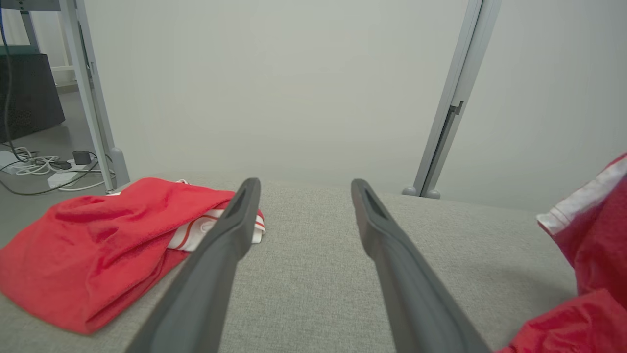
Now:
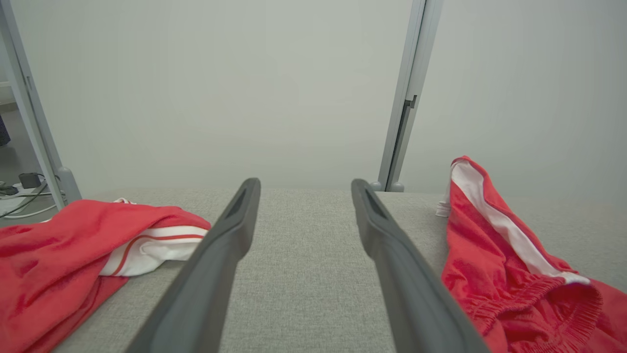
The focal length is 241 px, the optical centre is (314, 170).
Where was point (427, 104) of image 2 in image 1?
[474, 110]
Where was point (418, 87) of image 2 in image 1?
[466, 92]
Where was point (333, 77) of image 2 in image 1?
[378, 78]
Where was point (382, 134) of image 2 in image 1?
[422, 139]
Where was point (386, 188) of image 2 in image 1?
[421, 194]
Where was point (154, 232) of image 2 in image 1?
[215, 213]
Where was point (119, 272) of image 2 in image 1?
[182, 247]
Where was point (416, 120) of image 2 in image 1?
[459, 127]
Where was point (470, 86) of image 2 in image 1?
[521, 95]
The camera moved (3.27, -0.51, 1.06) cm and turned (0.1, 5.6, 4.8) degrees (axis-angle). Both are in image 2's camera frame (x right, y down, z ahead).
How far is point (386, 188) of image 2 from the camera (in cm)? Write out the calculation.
Same point in image 1: (421, 194)
Lens distortion: small
With the camera's turn undone = (421, 194) rotated by (-0.1, -5.6, -4.8) degrees = (395, 186)
Parallax in x = 395 - 386 = 9 px, too small to triangulate
Depth by eye ~ 75.3 cm
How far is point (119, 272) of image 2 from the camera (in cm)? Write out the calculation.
Same point in image 1: (182, 247)
Lens distortion: too large to triangulate
Depth by eye ~ 22.1 cm
